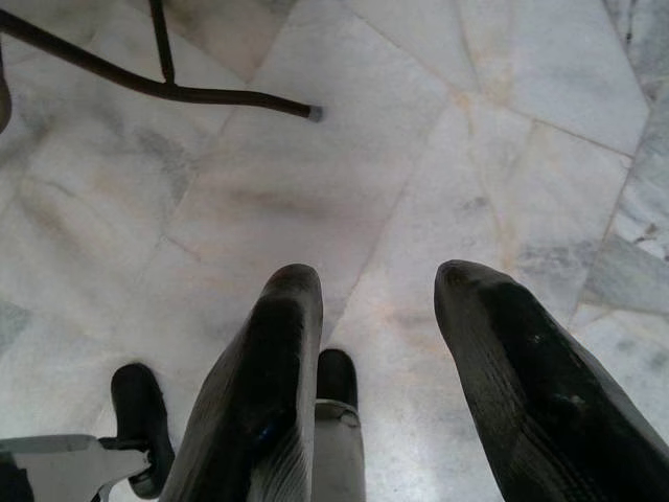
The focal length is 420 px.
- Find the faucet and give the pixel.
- The camera can't see the faucet from here.
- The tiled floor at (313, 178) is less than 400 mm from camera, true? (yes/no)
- No
